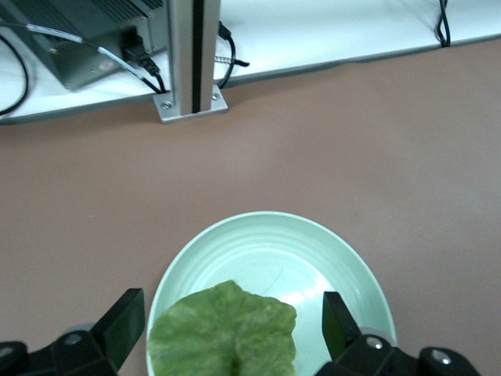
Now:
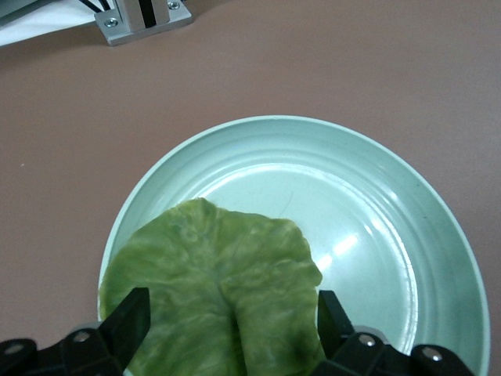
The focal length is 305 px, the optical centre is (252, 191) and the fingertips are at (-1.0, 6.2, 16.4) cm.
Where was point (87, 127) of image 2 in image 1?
[140, 192]
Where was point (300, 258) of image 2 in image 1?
[286, 333]
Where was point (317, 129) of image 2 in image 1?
[306, 225]
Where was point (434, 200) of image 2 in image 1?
[372, 281]
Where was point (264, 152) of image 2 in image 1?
[267, 234]
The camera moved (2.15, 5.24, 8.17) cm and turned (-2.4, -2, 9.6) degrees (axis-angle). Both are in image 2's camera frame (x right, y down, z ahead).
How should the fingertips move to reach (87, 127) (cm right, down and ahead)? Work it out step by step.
Same point in image 1: (140, 192)
Lens distortion: small
Without the rotation = (140, 192) rotated by (2.4, 2, -9.6) degrees = (153, 197)
Parallax in y = 197 - 127 = 70 px
Pixels from centre = 197 - 191 = 6 px
Depth = (focal length * move down - pixels from centre * move ahead) / parallax = (305 * 5.24 - 6 * 8.17) / 70 = (1598.2 - 49.02) / 70 = 1549.18 / 70 = 22.1 cm
Right of the camera: about -12.1 cm
Down from the camera: about -4.7 cm
From the fingertips = (right, down, depth) - fingertips = (-12.1, -4.7, 22.1) - (-1.0, 6.2, 16.4) = (-11.1, -10.9, 5.7) cm
Between the fingers? no
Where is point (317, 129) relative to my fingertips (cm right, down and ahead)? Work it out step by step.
Same point in image 1: (306, 225)
Lens distortion: small
Without the rotation = (306, 225) rotated by (2.4, 2, -9.6) degrees = (321, 202)
Parallax in y = 202 - 129 = 73 px
Pixels from centre = 202 - 191 = 11 px
Depth = (focal length * move down - pixels from centre * move ahead) / parallax = (305 * 5.24 - 11 * 8.17) / 73 = (1598.2 - 89.87) / 73 = 1508.33 / 73 = 20.7 cm
Right of the camera = (x - centre x) * depth / focal length = (317 - 252) * 20.7 / 305 = 4.4 cm
Down from the camera = (y - centre y) * depth / focal length = (129 - 191) * 20.7 / 305 = -4.2 cm
From the fingertips = (right, down, depth) - fingertips = (4.4, -4.2, 20.7) - (-1.0, 6.2, 16.4) = (5.4, -10.4, 4.3) cm
Between the fingers? no
